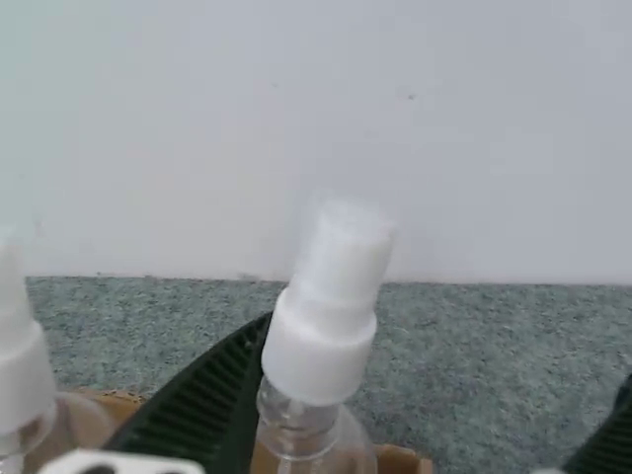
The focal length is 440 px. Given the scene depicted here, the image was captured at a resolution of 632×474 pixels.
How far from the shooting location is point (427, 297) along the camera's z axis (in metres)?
0.297

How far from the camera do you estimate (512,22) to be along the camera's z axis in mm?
233

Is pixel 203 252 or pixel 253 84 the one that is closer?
pixel 253 84

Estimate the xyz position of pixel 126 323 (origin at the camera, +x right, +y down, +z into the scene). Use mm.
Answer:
(-122, 53, 276)

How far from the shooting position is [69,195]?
0.966ft

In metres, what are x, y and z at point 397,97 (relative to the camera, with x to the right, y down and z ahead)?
(0.042, -0.080, 0.255)

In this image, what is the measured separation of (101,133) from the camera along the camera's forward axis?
0.272 meters

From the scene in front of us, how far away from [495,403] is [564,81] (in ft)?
0.586

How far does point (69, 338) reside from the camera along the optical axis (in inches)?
10.45

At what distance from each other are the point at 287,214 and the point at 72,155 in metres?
0.139

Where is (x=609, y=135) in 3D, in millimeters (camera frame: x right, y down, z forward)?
(168, -60, 263)

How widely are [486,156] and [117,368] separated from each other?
247 millimetres

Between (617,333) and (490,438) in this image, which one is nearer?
(490,438)

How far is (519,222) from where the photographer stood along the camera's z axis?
11.61 inches

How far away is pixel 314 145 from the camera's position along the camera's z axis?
0.272m

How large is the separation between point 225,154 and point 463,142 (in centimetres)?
14.5

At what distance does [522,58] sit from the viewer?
0.794 ft

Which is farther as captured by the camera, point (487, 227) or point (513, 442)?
point (487, 227)

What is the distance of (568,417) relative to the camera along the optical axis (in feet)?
0.739

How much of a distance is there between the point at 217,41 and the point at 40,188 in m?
0.155
